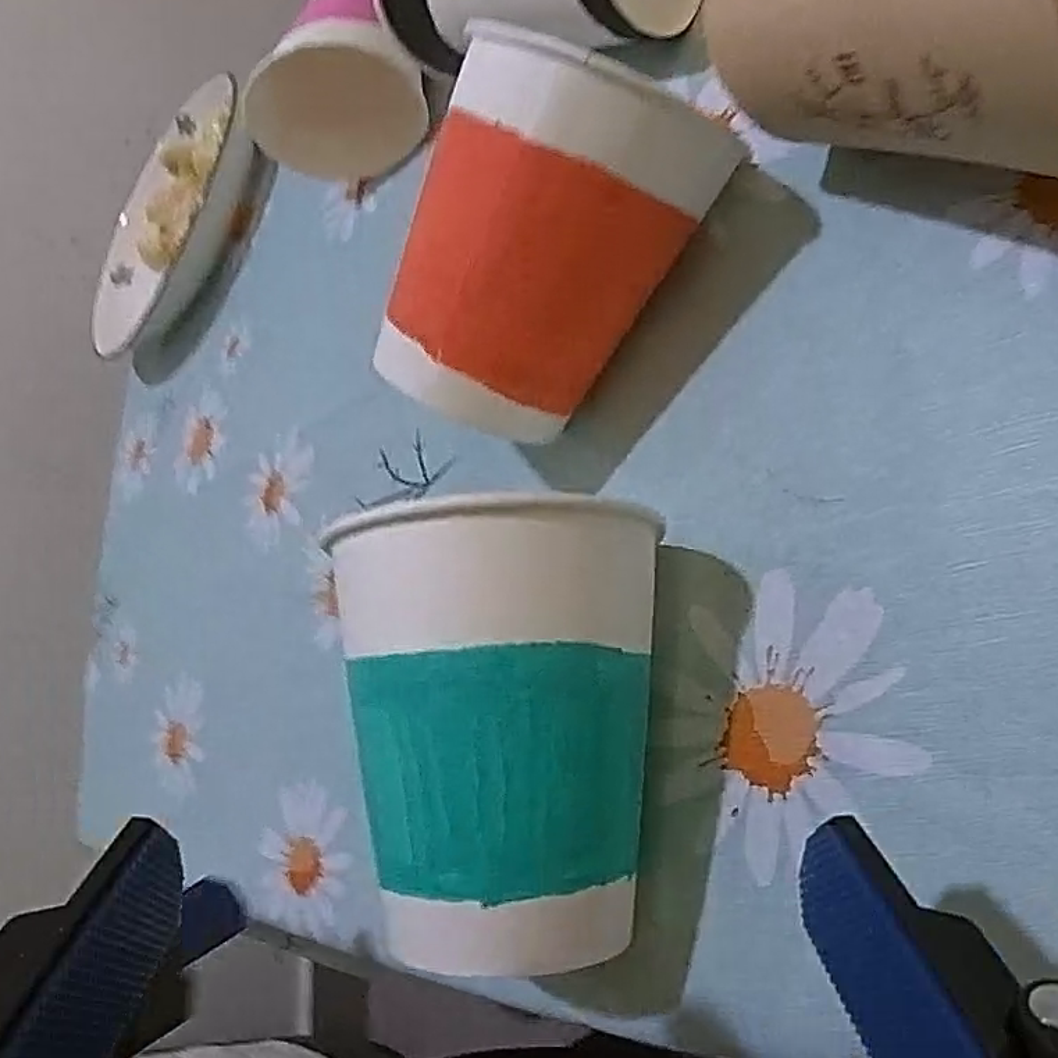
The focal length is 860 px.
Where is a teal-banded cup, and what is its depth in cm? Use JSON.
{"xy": [497, 619], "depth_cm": 15.6}
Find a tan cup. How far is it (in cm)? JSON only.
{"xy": [983, 17], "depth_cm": 9.3}
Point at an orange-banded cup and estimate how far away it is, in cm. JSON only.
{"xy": [566, 180], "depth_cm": 16.7}
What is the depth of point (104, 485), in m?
0.806
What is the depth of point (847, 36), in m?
0.121
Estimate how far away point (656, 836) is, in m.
0.189
